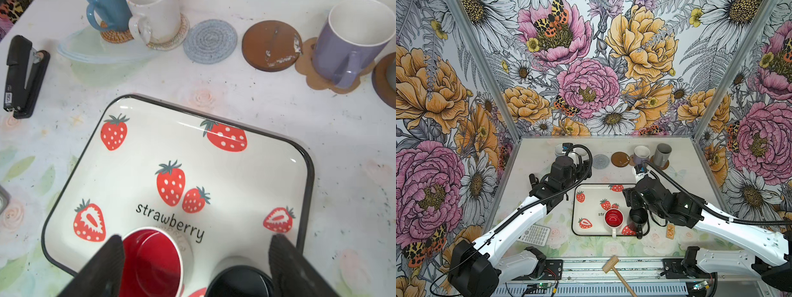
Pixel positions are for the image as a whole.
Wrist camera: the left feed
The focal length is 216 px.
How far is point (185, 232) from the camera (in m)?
0.311
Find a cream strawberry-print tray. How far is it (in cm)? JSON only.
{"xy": [244, 173], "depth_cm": 33.1}
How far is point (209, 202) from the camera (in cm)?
32.2
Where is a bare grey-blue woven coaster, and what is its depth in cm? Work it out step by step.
Position in the image: (210, 41)
Edges: (185, 54), (235, 29)
Span in pixels = sqrt((235 - 185)^2 + (54 - 29)^2) = 56 px
Actual span: about 11.3 cm
Distance from the camera = focal length * actual span / span in pixels = 216 * 11.3 / 56 = 43.6 cm
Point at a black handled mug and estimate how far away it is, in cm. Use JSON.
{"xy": [238, 284], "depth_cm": 27.4}
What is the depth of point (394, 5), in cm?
42.1
